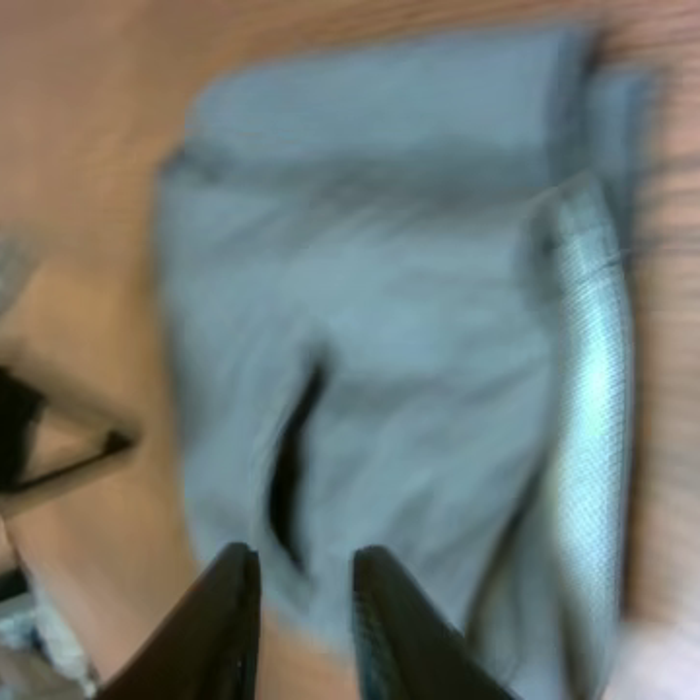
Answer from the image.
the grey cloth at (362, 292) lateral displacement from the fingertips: 2.3 cm to the right
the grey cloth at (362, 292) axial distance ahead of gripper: 17.8 cm
